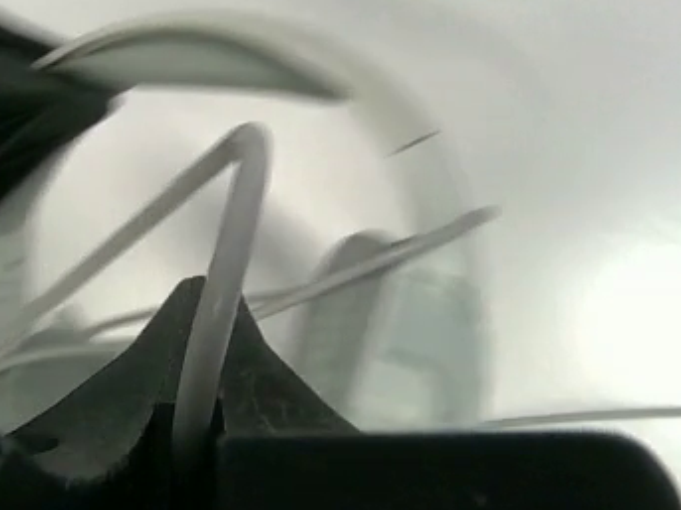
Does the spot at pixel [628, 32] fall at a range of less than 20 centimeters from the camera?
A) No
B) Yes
A)

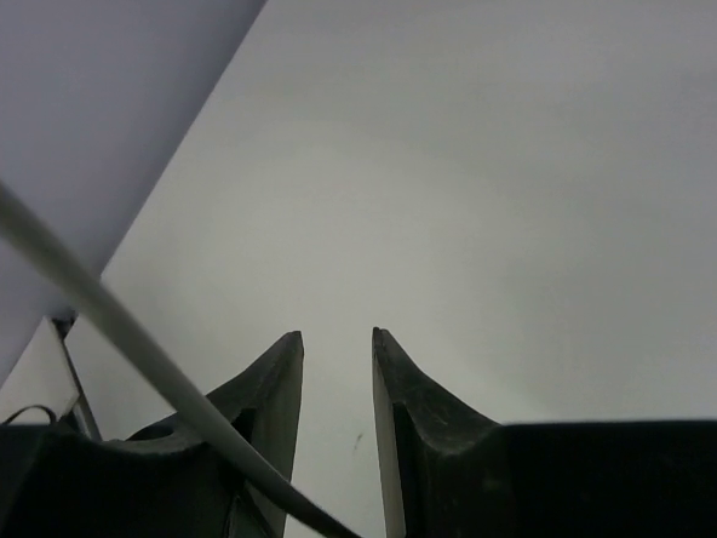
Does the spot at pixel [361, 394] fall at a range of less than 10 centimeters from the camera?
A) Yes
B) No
B)

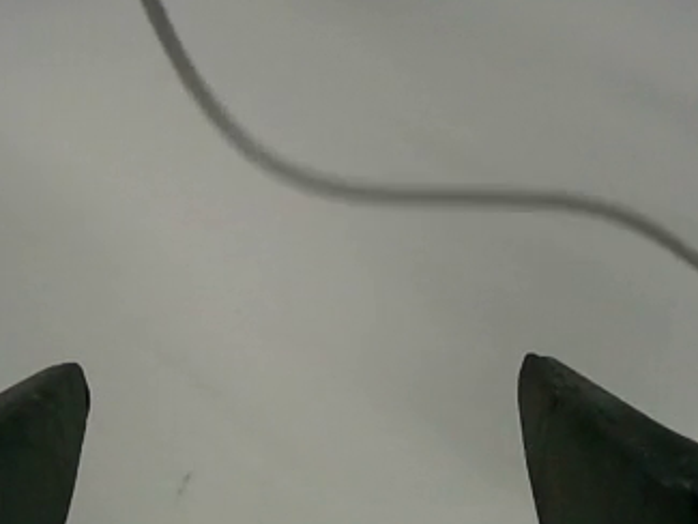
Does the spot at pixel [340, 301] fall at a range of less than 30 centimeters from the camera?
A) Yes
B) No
B)

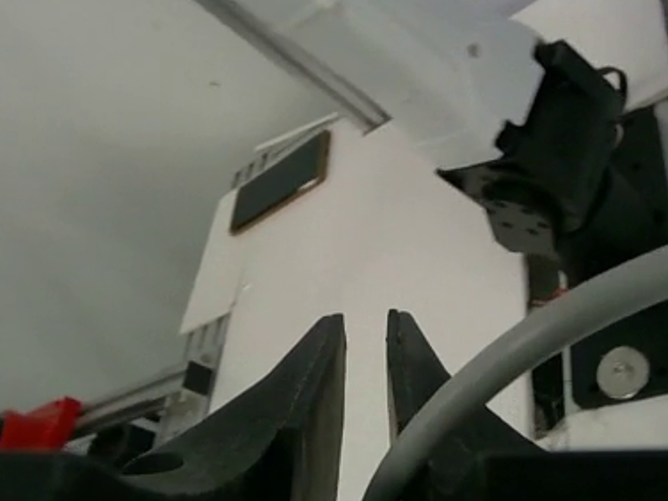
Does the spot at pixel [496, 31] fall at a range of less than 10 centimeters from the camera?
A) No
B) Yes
A)

